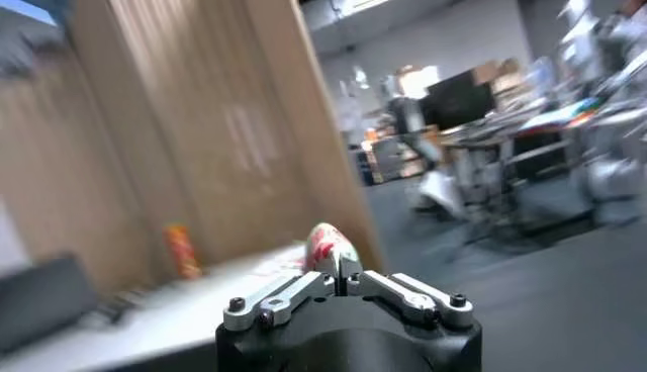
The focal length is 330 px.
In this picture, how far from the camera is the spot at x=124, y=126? 1.48 m
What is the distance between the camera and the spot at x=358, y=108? 6.86 m
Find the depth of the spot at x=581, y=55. 2.36 m
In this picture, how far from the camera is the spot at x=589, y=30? 2.28 m
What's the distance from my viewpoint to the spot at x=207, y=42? 1.32 m
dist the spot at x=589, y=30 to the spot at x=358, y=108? 4.74 m
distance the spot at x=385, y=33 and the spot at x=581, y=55 4.58 m
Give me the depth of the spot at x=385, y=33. 6.42 m
